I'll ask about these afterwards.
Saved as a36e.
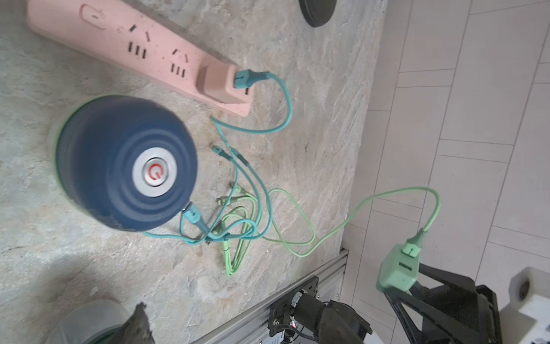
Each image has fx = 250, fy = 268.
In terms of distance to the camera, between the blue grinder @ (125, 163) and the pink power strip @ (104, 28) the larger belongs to the pink power strip.
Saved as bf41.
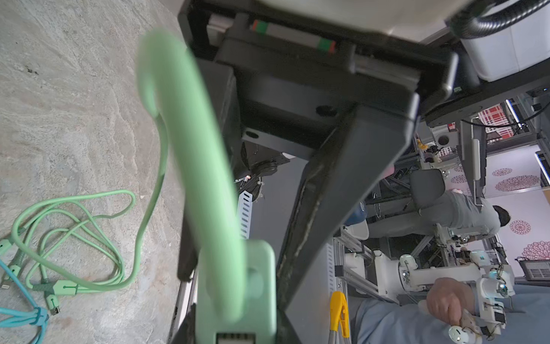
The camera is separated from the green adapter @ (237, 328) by 75 millimetres.
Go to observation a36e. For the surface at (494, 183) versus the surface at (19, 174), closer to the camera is the surface at (19, 174).
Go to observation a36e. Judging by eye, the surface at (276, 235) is 489 millimetres from the camera.
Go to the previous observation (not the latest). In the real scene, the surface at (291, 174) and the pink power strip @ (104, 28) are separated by 369 millimetres, point to point.
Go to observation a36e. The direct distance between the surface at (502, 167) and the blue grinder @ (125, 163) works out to 788 millimetres.
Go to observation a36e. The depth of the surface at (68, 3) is 156 millimetres.
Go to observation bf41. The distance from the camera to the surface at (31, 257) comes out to 226 millimetres.
